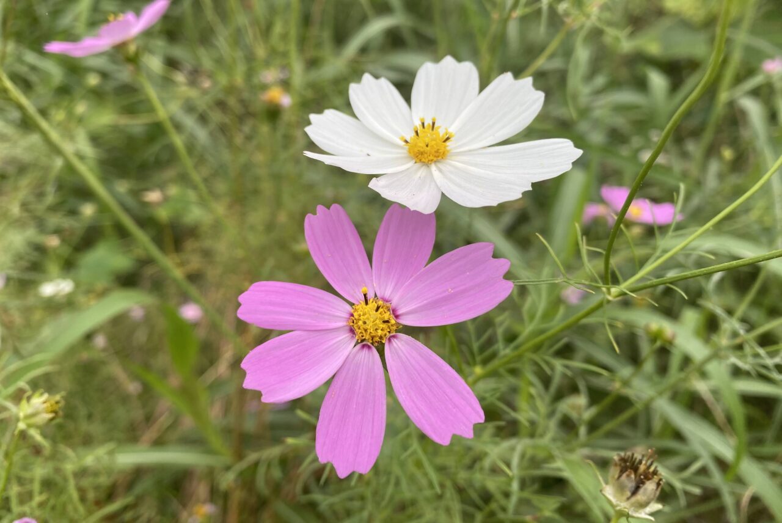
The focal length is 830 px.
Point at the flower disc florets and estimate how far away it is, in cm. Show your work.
Location: (372, 319)
Opposite edges: (361, 289), (382, 343)
Size in pixels = √((382 − 361)² + (343 − 289)²) = 58 px
Actual size ≈ 1.5 cm
Distance from the camera = focal length × actual size / size in pixels = 830 × 1.5 / 58 = 21.5 cm
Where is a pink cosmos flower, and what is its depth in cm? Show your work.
Location: (371, 326)
Opposite edges: (317, 453), (474, 244)
Size in pixels = √((474 − 317)² + (453 − 244)²) = 261 px
Actual size ≈ 6.5 cm
Distance from the camera = focal length × actual size / size in pixels = 830 × 6.5 / 261 = 20.7 cm
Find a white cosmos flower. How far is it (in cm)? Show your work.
Location: (443, 138)
Opposite edges: (306, 131), (578, 150)
Size in pixels = √((578 − 306)² + (150 − 131)²) = 273 px
Actual size ≈ 7.6 cm
Distance from the camera = focal length × actual size / size in pixels = 830 × 7.6 / 273 = 23.1 cm
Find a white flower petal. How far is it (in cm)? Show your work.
Location: (523, 159)
Opposite edges: (448, 159), (580, 156)
Size in pixels = √((580 − 448)² + (159 − 156)²) = 132 px
Actual size ≈ 3.5 cm
Distance from the camera = focal length × actual size / size in pixels = 830 × 3.5 / 132 = 22.0 cm
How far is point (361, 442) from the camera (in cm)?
19.5
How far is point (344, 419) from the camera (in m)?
0.198
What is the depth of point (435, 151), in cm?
23.1
